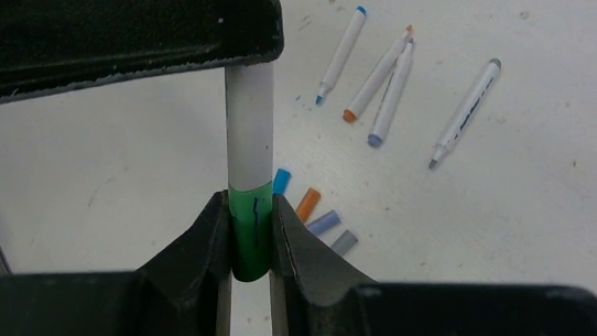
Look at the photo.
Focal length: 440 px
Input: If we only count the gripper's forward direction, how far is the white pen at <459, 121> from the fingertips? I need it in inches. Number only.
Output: 6
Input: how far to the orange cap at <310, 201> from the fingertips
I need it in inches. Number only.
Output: 9
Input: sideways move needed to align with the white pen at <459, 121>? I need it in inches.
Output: 7 to the right
